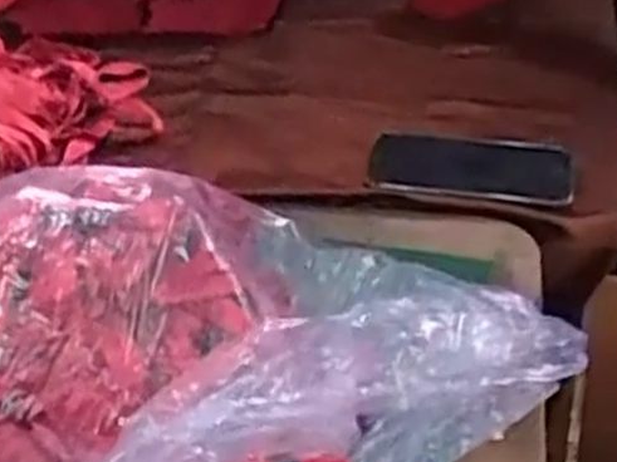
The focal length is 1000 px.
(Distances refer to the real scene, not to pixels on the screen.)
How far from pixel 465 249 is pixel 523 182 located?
0.078 m

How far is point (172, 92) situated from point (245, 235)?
32.9 centimetres

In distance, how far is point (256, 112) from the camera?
92.8cm

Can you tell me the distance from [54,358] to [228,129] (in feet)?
1.304

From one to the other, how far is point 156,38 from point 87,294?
1.690 ft

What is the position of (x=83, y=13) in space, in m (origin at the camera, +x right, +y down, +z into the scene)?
(-0.242, -0.234, 1.066)

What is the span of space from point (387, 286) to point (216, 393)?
0.201 m

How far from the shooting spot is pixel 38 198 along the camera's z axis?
59.8 cm

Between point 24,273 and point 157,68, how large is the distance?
0.470m

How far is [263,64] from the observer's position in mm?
993

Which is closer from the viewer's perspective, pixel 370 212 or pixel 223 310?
pixel 223 310

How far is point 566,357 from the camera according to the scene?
0.581 m

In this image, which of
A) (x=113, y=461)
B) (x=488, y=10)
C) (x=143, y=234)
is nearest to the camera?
(x=113, y=461)

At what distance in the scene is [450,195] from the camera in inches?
30.60

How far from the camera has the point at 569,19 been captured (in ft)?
3.205

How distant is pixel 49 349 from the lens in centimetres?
56.0

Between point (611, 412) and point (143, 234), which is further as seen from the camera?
point (611, 412)

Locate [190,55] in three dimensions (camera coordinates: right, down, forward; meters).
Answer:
(-0.120, -0.178, 1.015)

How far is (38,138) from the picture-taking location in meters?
0.864

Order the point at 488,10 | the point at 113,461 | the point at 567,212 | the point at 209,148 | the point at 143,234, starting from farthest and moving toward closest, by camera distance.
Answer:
the point at 488,10 → the point at 209,148 → the point at 567,212 → the point at 143,234 → the point at 113,461

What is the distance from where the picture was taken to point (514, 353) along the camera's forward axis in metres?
0.557

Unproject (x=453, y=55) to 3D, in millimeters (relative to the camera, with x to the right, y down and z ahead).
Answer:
(137, -167, 979)

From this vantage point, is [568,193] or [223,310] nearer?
[223,310]
